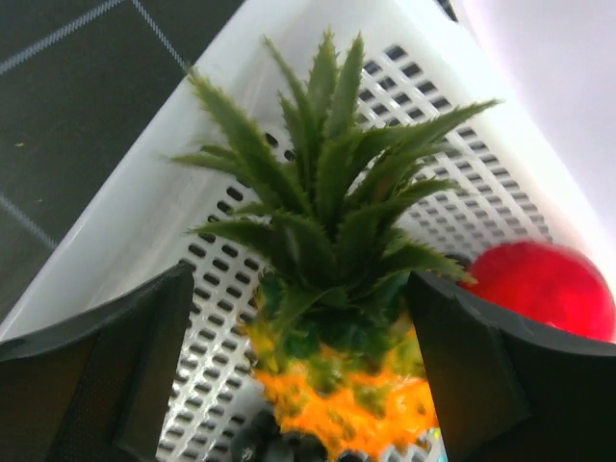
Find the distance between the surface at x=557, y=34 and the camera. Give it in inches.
About 10.1 in
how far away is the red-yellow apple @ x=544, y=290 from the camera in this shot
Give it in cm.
About 18.3 cm
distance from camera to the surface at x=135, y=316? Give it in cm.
About 8.4 cm
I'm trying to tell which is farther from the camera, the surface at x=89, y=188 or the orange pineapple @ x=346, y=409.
The surface at x=89, y=188
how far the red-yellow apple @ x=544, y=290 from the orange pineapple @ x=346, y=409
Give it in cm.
About 11.7 cm
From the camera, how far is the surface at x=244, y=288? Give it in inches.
About 8.6 in
